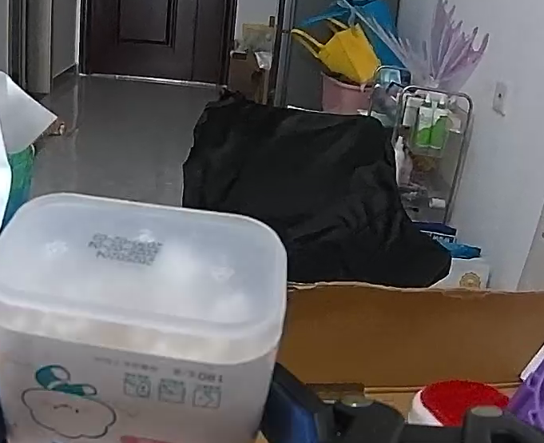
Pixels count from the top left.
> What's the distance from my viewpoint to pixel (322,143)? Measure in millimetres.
I'd say 1372 mm.
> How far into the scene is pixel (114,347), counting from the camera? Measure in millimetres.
Roughly 104 mm.
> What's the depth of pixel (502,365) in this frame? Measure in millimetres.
It's about 344 mm away.
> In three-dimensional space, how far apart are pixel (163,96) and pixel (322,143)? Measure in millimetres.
Roughly 2878 mm in a straight line.
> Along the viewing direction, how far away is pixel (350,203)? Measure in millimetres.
1364 mm from the camera.
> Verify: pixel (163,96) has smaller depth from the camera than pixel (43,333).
No
